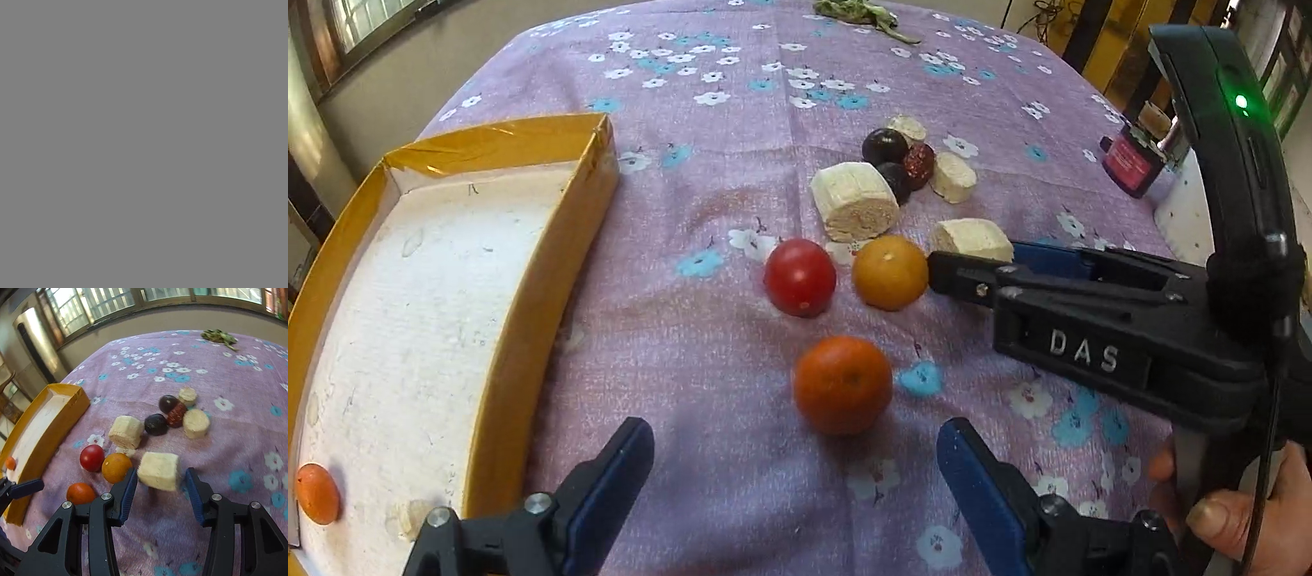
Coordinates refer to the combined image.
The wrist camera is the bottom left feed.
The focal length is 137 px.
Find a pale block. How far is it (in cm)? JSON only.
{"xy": [159, 473], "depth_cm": 10.3}
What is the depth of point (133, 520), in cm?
10.9
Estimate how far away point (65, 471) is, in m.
0.158
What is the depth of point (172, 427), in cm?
15.7
